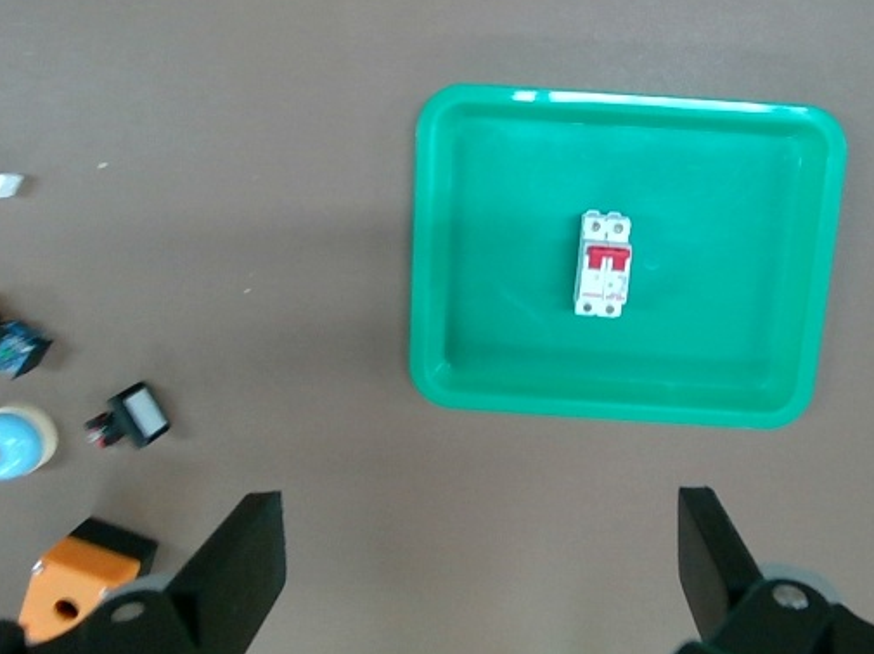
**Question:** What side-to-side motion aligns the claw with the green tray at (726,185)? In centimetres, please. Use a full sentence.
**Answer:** The arm's lateral step to align the jaws with the green tray is 17.7 centimeters to the right.

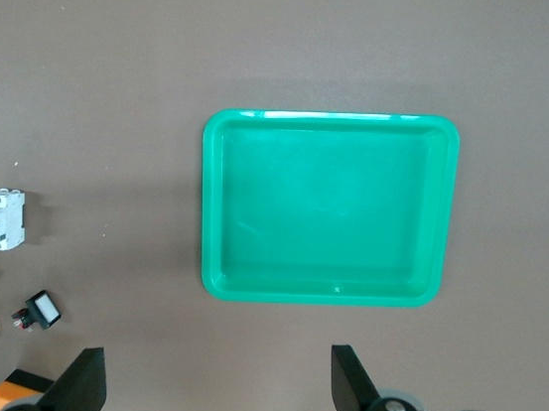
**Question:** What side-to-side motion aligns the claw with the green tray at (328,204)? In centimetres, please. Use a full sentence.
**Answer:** The arm's lateral step to align the jaws with the green tray is 13.2 centimeters to the right.

